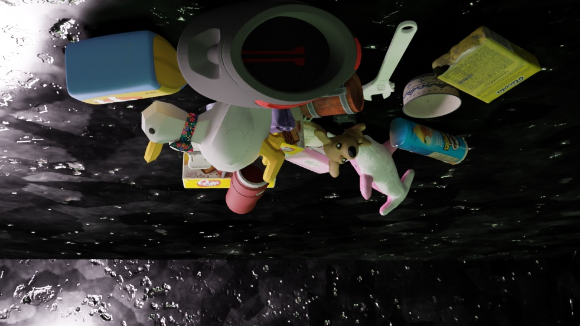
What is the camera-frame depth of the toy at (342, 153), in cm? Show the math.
Edge pixels: (317, 127), (336, 177)
Real span parallel to the image plane ≈ 12.5 cm
Span in the image = √((336 − 317)² + (177 − 127)²) = 53 px
Focal length ≈ 540 px
Depth = focal length × real span ÷ span in the image = 540 × 12.5 ÷ 53 = 127.4 cm
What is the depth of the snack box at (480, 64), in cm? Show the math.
Edge pixels: (432, 63), (541, 69)
Real span parallel to the image plane ≈ 20.0 cm
Span in the image = √((541 − 432)² + (69 − 63)²) = 109 px
Depth = focal length × real span ÷ span in the image = 540 × 20.0 ÷ 109 = 99.1 cm
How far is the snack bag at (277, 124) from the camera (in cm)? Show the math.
Edge pixels: (206, 109), (293, 115)
Real span parallel to the image plane ≈ 18.3 cm
Span in the image = √((293 − 206)² + (115 − 109)²) = 87 px
Depth = focal length × real span ÷ span in the image = 540 × 18.3 ÷ 87 = 113.6 cm
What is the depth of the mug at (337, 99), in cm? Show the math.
Edge pixels: (304, 116), (361, 82)
Real span parallel to the image plane ≈ 13.0 cm
Span in the image = √((361 − 304)² + (116 − 82)²) = 66 px
Depth = focal length × real span ÷ span in the image = 540 × 13.0 ÷ 66 = 106.4 cm
